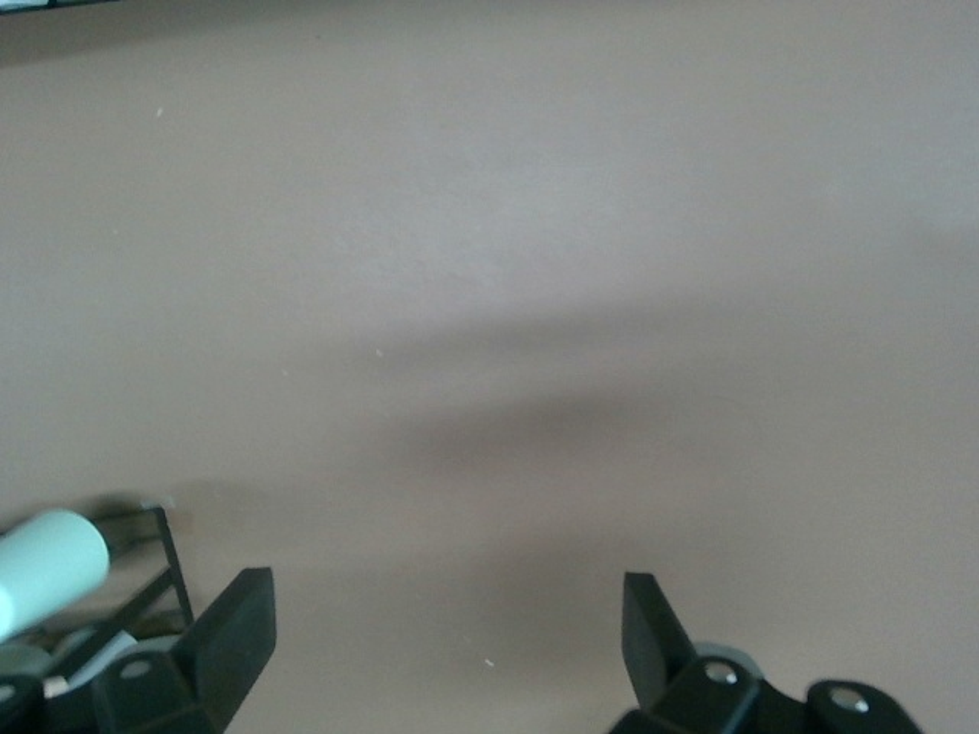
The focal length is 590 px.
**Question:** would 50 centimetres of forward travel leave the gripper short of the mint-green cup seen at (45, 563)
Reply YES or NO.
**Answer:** NO.

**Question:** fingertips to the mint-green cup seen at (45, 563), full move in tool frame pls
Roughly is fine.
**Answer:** It's 33 centimetres left, 12 centimetres down and 27 centimetres forward.

